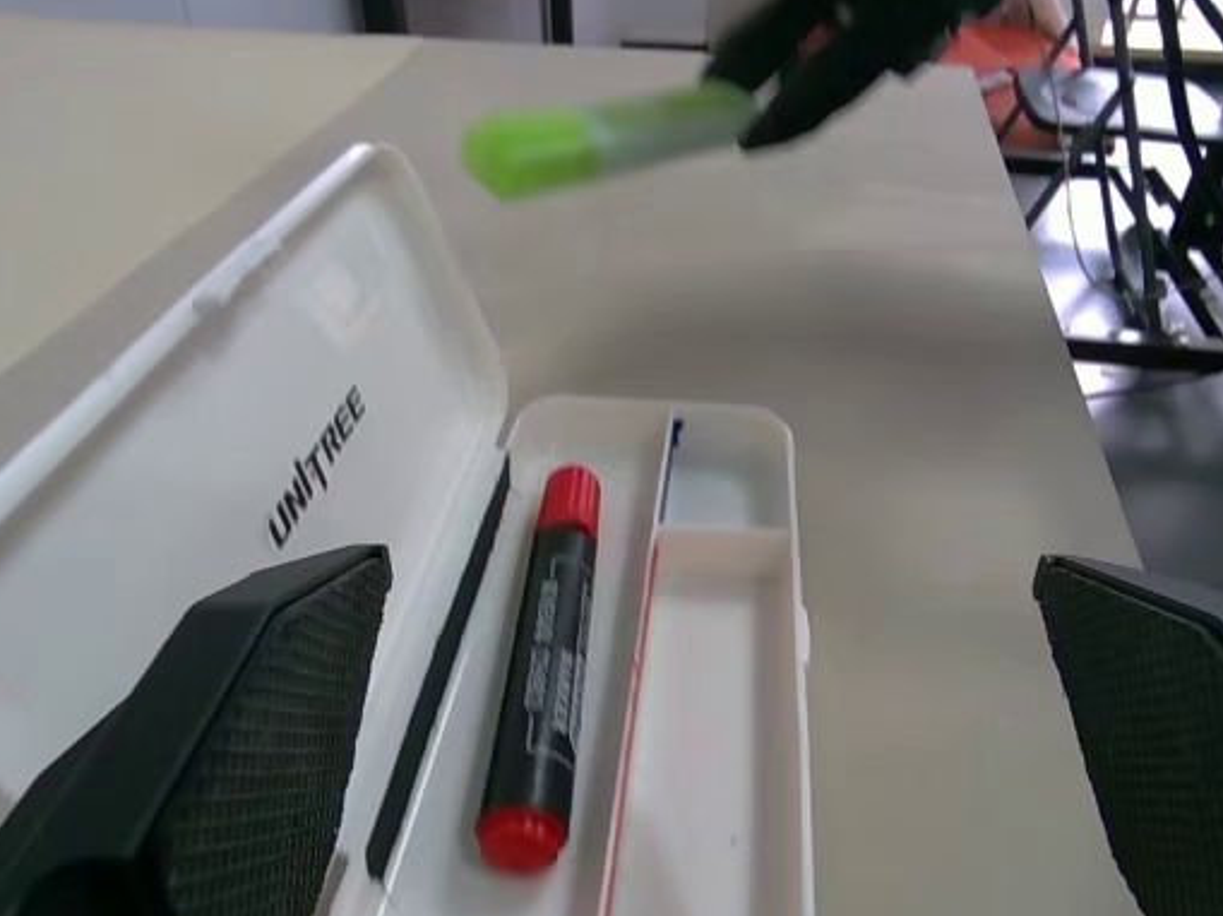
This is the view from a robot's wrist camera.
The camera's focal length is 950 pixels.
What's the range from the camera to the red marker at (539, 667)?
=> It's about 0.213 meters away.
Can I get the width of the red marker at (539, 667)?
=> Something like 0.017 meters.
